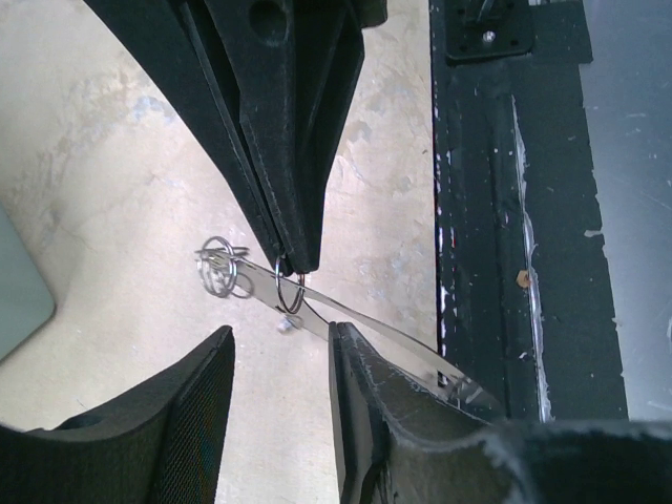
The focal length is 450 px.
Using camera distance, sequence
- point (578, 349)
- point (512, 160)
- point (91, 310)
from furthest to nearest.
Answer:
point (91, 310) → point (512, 160) → point (578, 349)

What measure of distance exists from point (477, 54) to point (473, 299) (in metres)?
0.210

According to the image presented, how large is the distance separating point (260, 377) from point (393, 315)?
0.356 feet

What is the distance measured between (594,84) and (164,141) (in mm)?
371

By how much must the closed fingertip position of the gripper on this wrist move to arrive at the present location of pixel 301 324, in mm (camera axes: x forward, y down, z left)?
(194, 30, 10)

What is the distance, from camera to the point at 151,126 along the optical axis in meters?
0.431

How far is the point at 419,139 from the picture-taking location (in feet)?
1.238

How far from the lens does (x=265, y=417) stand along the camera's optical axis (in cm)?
32.3

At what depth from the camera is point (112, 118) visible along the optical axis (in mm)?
443

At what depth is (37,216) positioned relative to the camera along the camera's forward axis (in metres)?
0.419

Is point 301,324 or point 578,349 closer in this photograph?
point 578,349

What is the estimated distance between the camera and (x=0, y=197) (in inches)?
17.12

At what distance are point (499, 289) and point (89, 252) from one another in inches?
13.62

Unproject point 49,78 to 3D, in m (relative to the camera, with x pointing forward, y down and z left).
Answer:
(0.481, -0.193, 0.318)

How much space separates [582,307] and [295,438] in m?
0.214

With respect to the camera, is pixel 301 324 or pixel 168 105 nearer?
pixel 301 324

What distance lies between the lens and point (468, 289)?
0.327 m

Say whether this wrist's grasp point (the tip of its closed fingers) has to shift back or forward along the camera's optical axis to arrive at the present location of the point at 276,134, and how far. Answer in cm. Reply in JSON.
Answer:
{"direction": "back", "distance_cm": 3.6}

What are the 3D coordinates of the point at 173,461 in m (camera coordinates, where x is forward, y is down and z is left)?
(0.076, 0.036, 0.028)

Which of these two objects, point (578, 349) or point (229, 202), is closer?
point (578, 349)

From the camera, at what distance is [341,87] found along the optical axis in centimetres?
14.4

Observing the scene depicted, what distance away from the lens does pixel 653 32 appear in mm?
364

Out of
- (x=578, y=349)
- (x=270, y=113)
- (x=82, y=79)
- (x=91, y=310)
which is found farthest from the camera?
(x=82, y=79)

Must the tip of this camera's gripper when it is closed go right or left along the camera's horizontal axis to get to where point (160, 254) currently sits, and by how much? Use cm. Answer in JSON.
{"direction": "left", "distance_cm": 13.6}

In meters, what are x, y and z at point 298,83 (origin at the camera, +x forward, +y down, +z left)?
(0.121, -0.045, 0.010)

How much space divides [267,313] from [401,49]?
263 millimetres

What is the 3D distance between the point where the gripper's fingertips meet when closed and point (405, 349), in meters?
0.193
